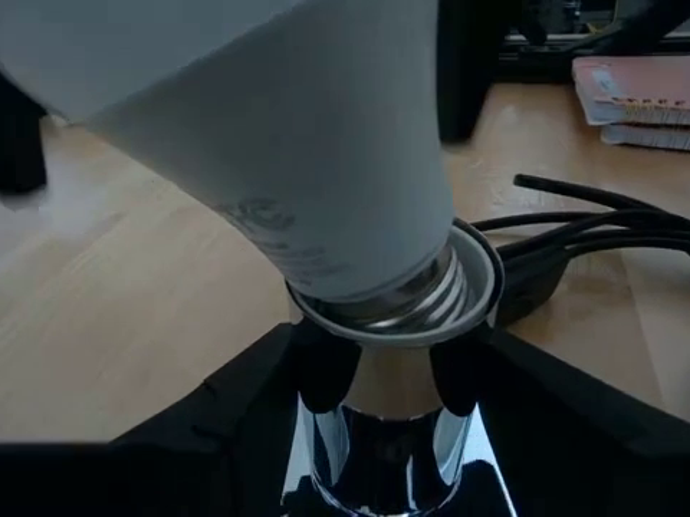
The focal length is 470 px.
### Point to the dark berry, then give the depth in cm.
I can't tell, because I don't see any dark berry.

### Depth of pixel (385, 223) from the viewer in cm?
6.8 cm

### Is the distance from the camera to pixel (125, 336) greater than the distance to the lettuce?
I'd need a view that shows the lettuce, and this one doesn't.

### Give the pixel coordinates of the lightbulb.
(266, 144)

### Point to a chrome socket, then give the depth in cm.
(380, 440), 9.7 cm

